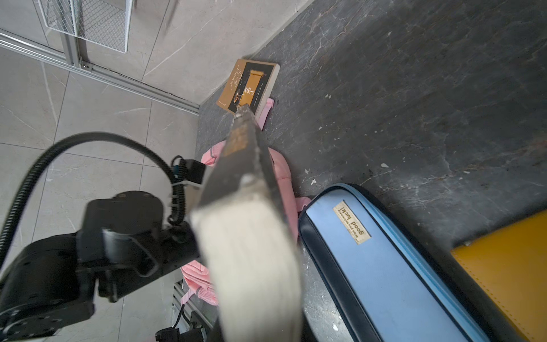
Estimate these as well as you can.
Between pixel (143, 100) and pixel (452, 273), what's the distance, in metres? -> About 0.98 m
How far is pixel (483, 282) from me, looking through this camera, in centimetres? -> About 17 cm
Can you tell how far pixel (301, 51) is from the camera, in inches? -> About 16 in
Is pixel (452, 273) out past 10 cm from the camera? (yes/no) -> Yes
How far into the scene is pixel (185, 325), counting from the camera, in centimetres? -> About 66 cm
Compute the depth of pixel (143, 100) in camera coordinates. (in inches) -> About 31 in
